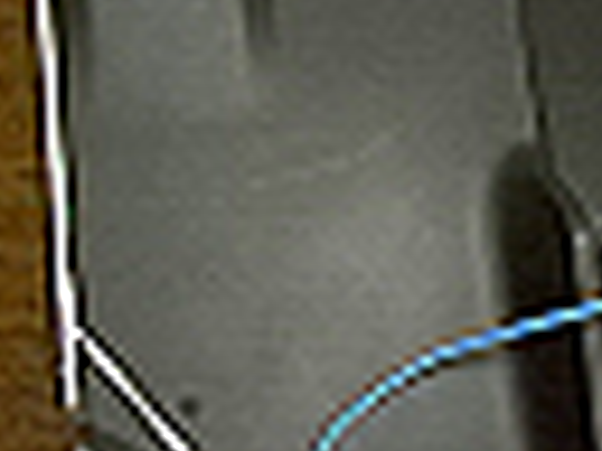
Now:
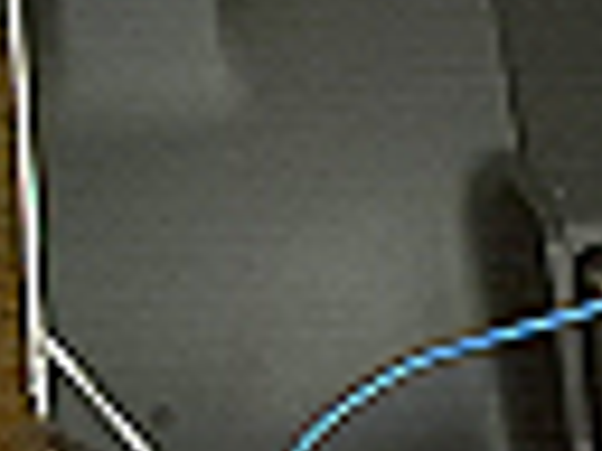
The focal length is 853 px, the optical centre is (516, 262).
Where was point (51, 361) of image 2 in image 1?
[79, 351]
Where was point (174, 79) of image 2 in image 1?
[199, 72]
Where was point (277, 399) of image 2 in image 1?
[305, 389]
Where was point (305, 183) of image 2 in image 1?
[330, 175]
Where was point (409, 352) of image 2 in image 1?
[435, 342]
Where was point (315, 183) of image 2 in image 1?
[339, 175]
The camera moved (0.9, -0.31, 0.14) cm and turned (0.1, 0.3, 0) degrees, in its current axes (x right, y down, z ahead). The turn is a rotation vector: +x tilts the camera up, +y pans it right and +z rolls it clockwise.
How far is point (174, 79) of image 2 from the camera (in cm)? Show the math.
Same point in image 1: (199, 72)
Lens distortion: small
Corrected for the turn = (199, 72) rotated by (-0.1, -0.3, 0) degrees = (194, 73)
Parallax in x = 194 - 174 = 20 px
Pixels from centre = 194 - 516 = -322 px
Depth = (focal length * move right - pixels from centre * move ahead) / parallax = (853 * 0.9 - (-322) * 0.14) / 20 = (767.7 - (-45.08)) / 20 = 812.78 / 20 = 40.6 cm
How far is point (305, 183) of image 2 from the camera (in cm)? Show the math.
Same point in image 1: (330, 175)
Lens distortion: small
Corrected for the turn = (330, 175) rotated by (-0.1, -0.3, 0) degrees = (325, 176)
Parallax in x = 325 - 305 = 20 px
Pixels from centre = 325 - 516 = -191 px
Depth = (focal length * move right - pixels from centre * move ahead) / parallax = (853 * 0.9 - (-191) * 0.14) / 20 = (767.7 - (-26.74)) / 20 = 794.44 / 20 = 39.7 cm
